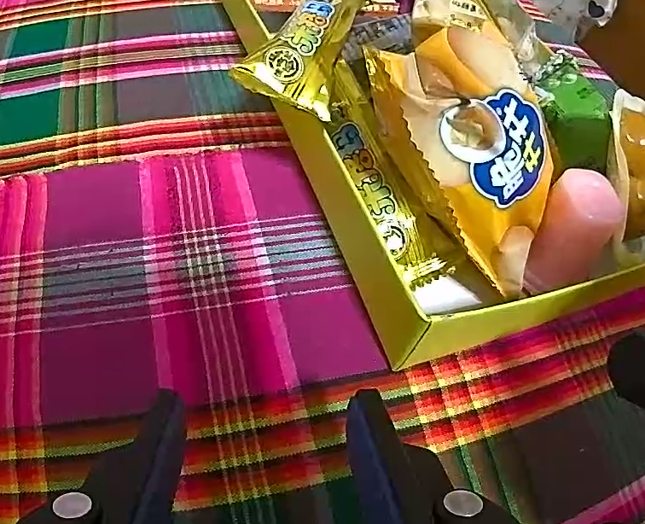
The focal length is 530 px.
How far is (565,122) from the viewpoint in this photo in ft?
0.673

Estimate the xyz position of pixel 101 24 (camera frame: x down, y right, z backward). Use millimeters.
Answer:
(-138, -123, -261)

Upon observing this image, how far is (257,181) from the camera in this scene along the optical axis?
0.204 metres

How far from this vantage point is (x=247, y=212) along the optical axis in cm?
19.4

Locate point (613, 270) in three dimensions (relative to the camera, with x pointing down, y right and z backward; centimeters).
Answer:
(0.3, 11.1, -17.7)

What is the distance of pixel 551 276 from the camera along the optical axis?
184 mm

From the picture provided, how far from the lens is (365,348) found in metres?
0.170

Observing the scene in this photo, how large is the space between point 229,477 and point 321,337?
5.4 cm

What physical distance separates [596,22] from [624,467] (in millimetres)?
993

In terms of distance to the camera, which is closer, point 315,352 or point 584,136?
point 315,352

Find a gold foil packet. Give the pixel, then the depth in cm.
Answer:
(304,46), 16.7 cm

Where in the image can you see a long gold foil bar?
(380, 200)

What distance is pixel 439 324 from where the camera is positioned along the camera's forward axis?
0.142 metres

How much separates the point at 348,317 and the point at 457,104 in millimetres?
77

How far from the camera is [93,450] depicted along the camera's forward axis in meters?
0.134

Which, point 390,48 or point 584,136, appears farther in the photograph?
point 390,48

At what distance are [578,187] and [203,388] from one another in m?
0.143

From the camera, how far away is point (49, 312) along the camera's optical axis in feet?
0.511

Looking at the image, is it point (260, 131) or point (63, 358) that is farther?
point (260, 131)
